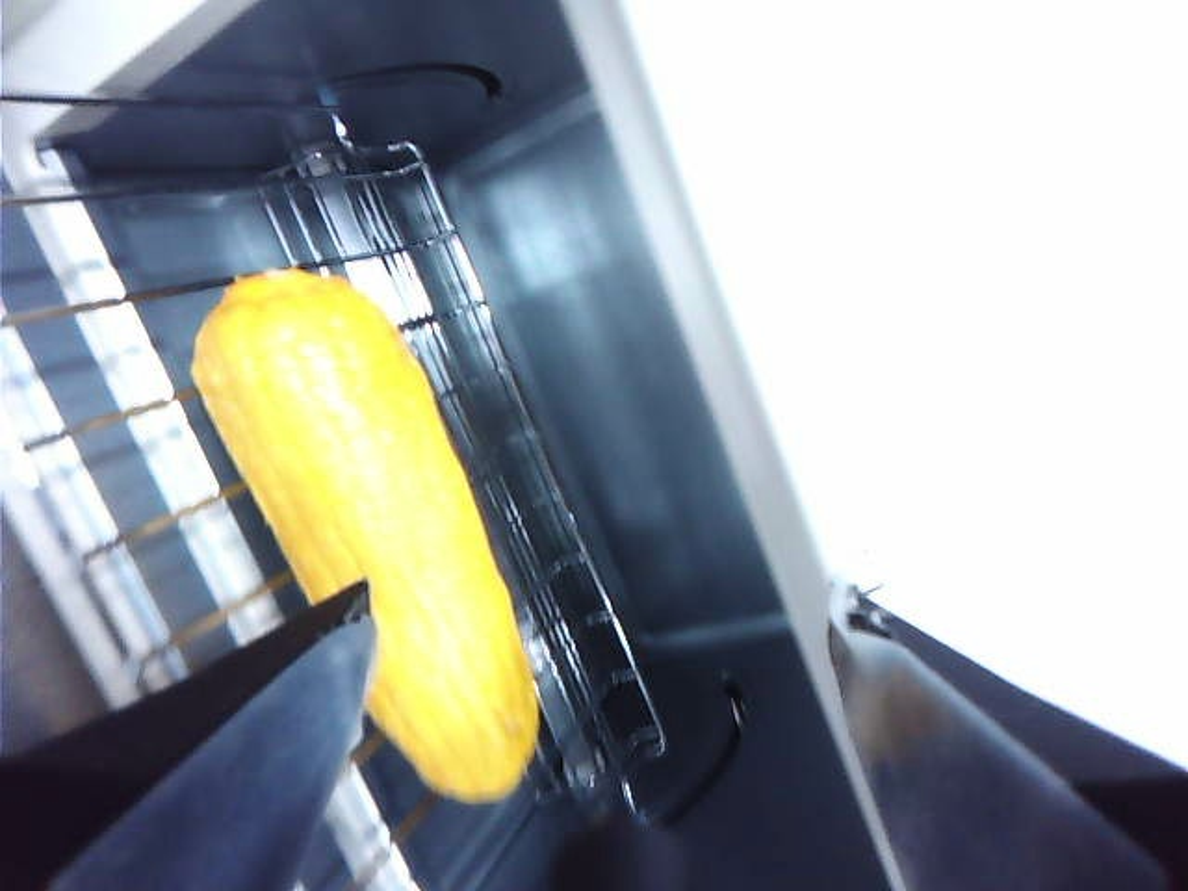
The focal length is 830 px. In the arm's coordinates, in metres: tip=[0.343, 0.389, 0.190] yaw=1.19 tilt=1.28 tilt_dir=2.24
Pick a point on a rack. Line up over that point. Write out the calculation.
Rack: at (353, 212)
Spot straight below the gripper: left of the image
Gap right in the image ~ 0.027 m
Gap up in the image ~ 0.199 m
Image right, in the arm's axes = (cos(yaw), sin(yaw)) = (cos(1.19), sin(1.19)) = (0.372, 0.928)
Image up, in the arm's axes = (-sin(yaw), cos(yaw)) = (-0.928, 0.372)
Move = gap right * image right + gap up * image up = 0.027 * (0.372, 0.928) + 0.199 * (-0.928, 0.372) = (-0.175, 0.099) m
New position = tip + move = (0.343, 0.389) + (-0.175, 0.099) = (0.168, 0.488) m
Distance to move = sqrt((-0.175)**2 + 0.099**2) = 0.201 m
Lined up before moving (within 0.02 m)? 0.201 >= 0.02, so no
